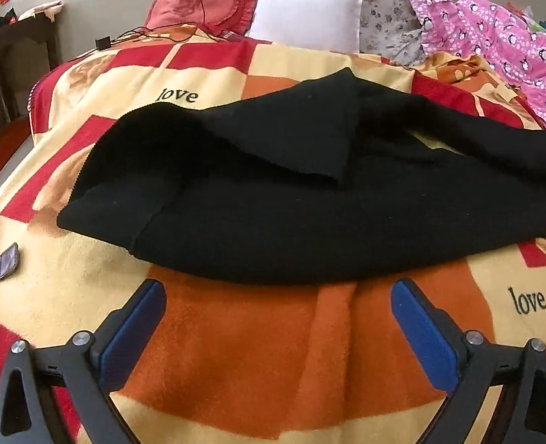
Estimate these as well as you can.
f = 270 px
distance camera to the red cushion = 636 millimetres
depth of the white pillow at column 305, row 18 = 636 millimetres
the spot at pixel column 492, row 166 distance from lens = 227 millimetres
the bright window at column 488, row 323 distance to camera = can't see any bright window
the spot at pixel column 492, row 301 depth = 130 millimetres
